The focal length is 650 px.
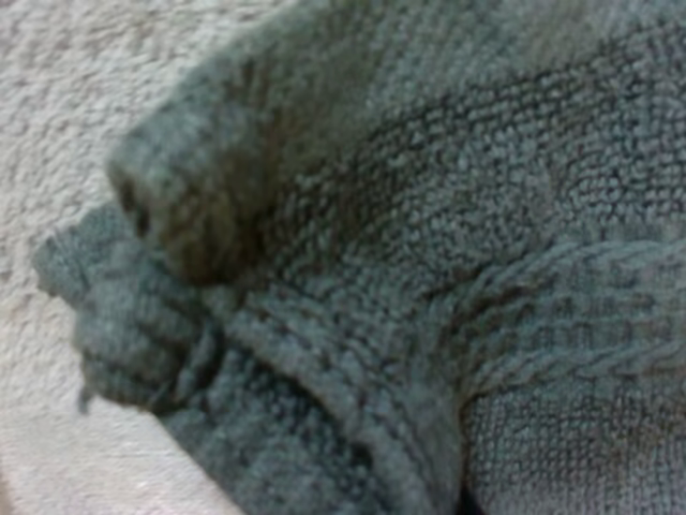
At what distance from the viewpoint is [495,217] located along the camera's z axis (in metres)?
0.116
